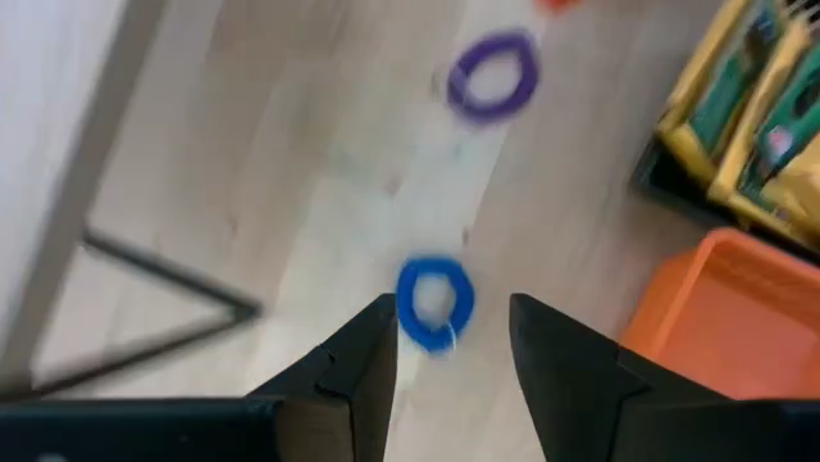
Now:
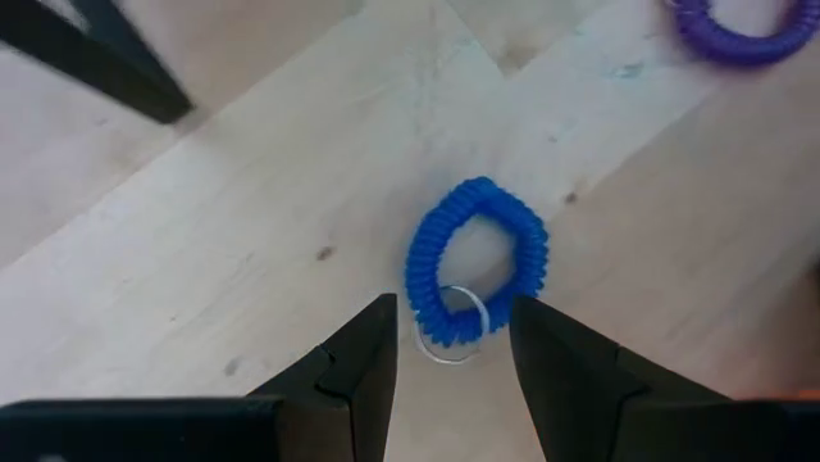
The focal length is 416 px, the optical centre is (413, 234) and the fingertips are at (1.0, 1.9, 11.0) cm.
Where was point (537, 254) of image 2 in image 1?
[465, 284]
